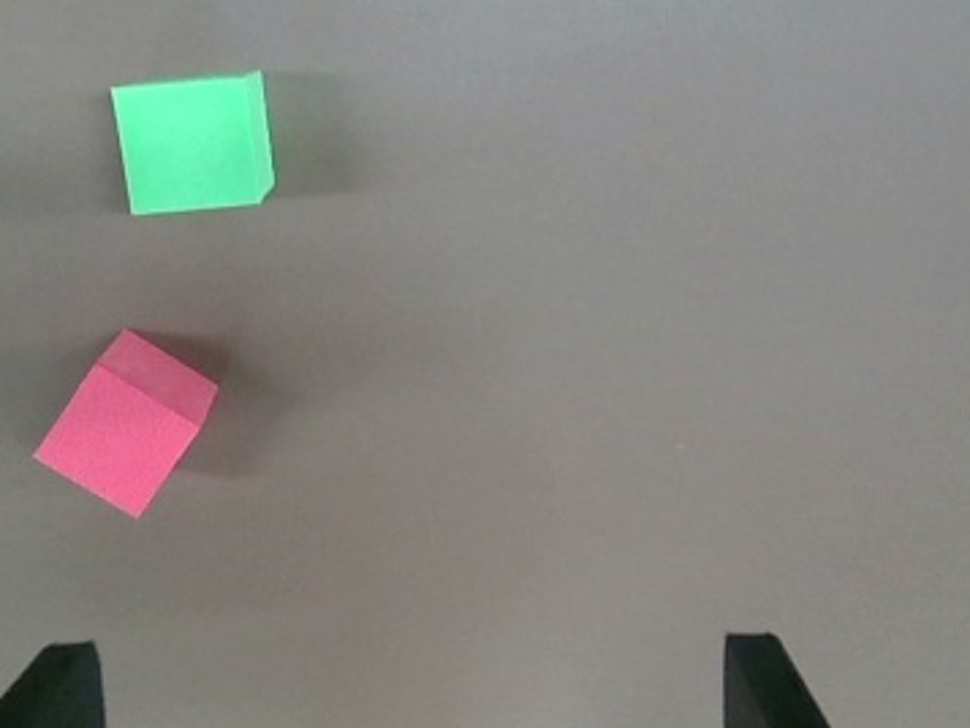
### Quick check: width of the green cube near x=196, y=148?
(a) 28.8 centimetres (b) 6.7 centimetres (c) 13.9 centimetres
b

